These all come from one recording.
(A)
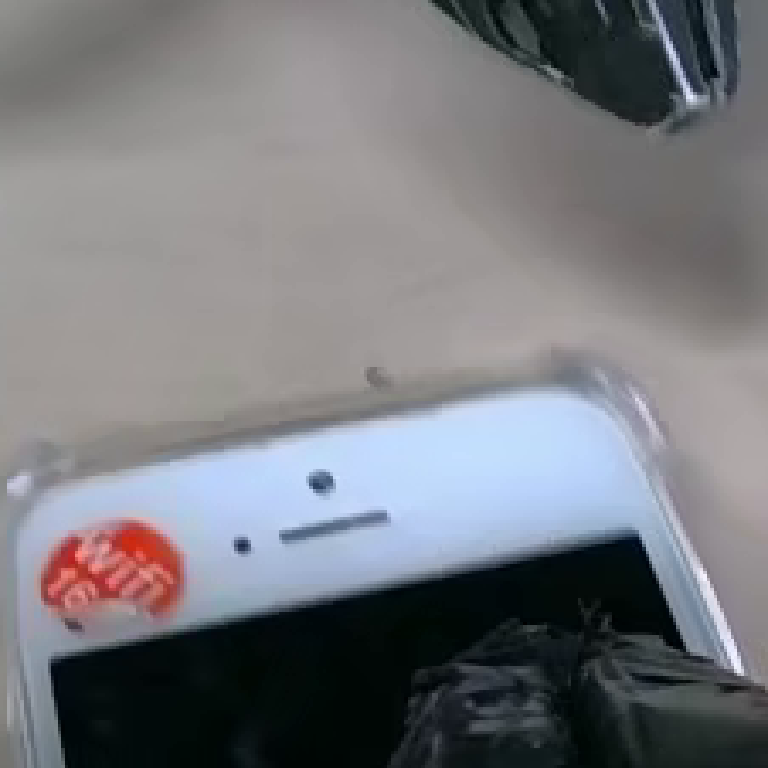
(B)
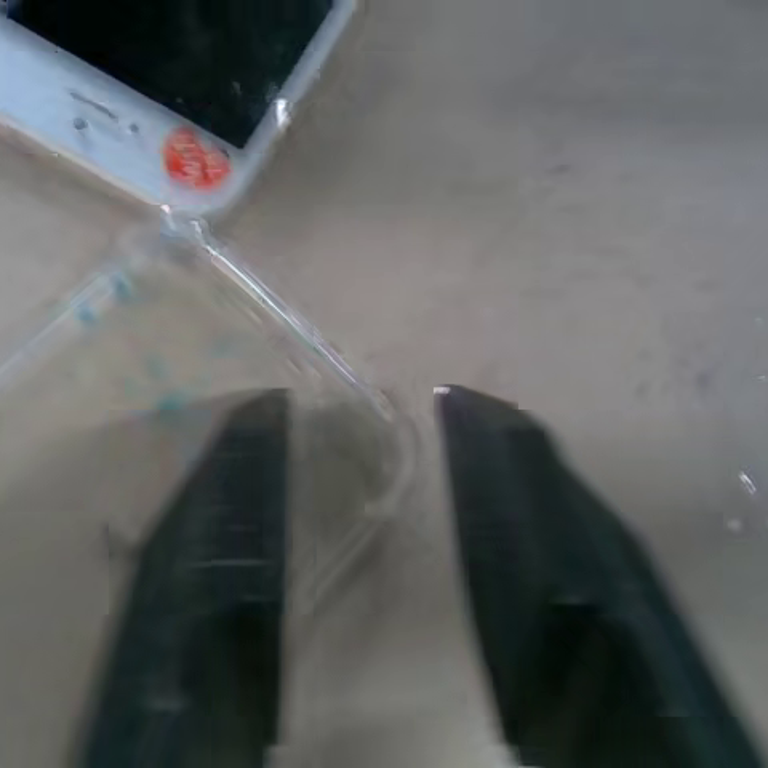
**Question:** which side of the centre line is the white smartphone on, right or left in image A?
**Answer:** left

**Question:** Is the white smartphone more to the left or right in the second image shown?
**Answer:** left

